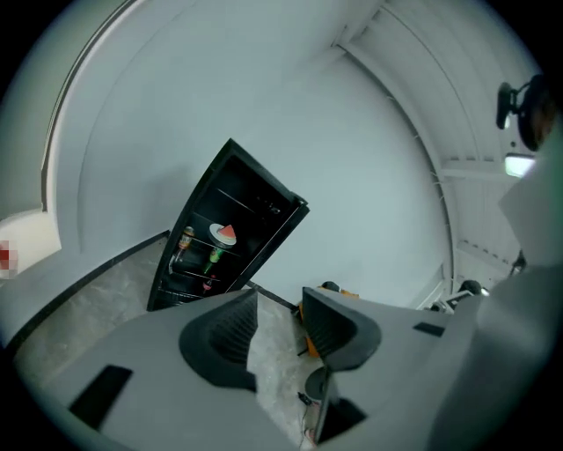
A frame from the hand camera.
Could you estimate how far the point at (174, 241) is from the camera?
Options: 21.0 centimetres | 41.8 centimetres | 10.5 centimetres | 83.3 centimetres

41.8 centimetres

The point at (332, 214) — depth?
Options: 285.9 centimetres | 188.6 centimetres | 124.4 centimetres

124.4 centimetres

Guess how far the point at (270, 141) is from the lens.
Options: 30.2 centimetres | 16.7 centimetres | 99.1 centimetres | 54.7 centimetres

99.1 centimetres

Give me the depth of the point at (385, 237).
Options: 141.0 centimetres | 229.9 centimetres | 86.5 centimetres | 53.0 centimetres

141.0 centimetres

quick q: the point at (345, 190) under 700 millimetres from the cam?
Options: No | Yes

No

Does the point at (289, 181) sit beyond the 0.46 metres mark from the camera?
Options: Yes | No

Yes

